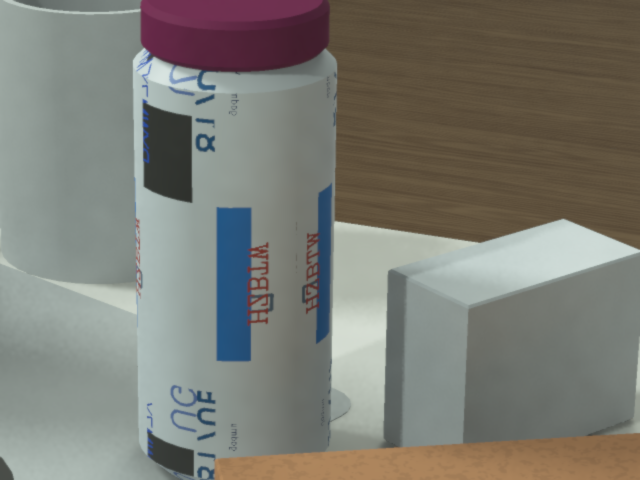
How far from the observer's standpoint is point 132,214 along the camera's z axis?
2.789 ft

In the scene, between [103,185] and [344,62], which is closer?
[103,185]

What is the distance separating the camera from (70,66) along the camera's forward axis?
82.7 cm

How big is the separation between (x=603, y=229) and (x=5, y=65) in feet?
7.662

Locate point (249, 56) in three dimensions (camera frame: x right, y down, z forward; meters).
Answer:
(-0.020, -0.053, 0.649)

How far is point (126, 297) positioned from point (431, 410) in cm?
17.3

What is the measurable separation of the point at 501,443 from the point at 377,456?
0.038 m

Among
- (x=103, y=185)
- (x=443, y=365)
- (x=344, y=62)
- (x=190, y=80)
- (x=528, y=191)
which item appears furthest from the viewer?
(x=344, y=62)

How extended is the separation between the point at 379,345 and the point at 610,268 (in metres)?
0.114

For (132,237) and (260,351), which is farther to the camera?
(132,237)

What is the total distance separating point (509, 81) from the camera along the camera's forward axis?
3.756 m

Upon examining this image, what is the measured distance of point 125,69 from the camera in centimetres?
82.9

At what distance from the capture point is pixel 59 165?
84.2 cm

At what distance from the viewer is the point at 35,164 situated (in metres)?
0.846

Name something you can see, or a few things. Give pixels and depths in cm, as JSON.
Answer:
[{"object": "box", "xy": [513, 339], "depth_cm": 70.5}]

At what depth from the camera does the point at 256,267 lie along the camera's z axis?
26.41 inches

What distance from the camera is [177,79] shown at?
65.6 centimetres

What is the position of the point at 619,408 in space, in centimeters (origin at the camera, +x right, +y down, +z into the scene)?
(9.9, 5.6, 74.7)
